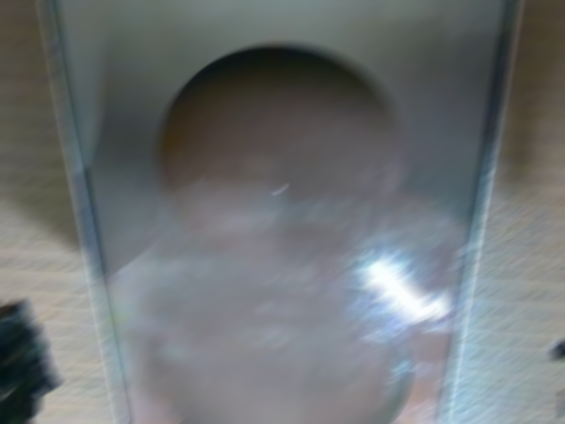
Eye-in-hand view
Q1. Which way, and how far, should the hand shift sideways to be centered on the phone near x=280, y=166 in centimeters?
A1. left by 0.6 cm

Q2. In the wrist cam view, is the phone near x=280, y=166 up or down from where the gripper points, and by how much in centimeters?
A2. up by 2.6 cm

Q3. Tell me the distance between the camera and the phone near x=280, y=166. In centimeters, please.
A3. 9.9 cm

